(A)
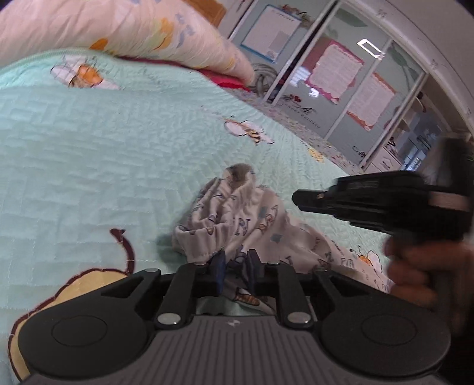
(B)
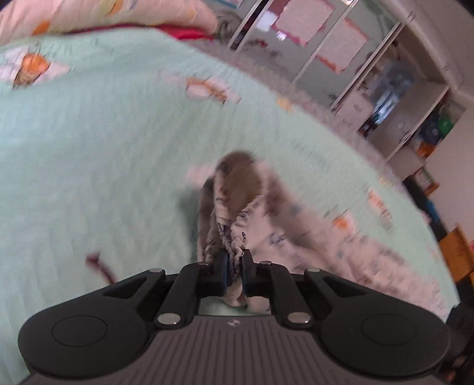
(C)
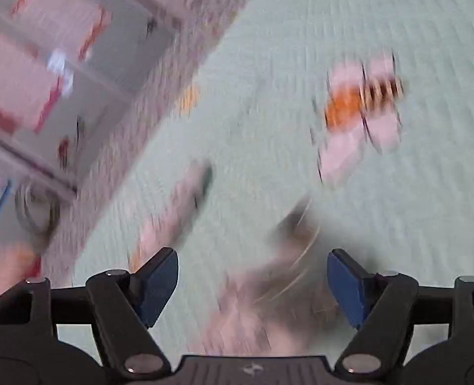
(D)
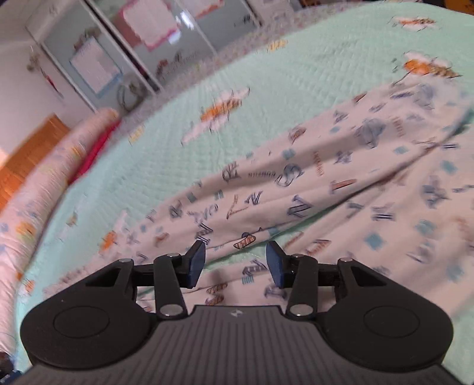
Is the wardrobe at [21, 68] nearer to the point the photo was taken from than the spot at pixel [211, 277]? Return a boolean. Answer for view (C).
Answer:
False
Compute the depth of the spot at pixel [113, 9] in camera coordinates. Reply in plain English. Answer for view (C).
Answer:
206.4cm, roughly.
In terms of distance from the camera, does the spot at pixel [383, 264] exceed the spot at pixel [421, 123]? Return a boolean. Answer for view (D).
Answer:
False
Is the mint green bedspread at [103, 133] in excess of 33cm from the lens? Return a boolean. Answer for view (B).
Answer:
False
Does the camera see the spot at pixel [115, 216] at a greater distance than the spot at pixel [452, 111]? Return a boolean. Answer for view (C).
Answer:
True
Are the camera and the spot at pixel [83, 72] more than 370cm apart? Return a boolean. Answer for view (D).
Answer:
False
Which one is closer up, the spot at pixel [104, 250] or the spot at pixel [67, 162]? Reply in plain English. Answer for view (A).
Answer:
Looks like the spot at pixel [104, 250].
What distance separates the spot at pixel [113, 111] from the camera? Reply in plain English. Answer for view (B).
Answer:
21.3cm from the camera.
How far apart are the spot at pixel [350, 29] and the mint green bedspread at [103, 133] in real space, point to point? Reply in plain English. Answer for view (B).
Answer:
Best guess: 260.3cm.
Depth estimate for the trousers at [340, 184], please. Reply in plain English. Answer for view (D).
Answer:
About 17.5cm.
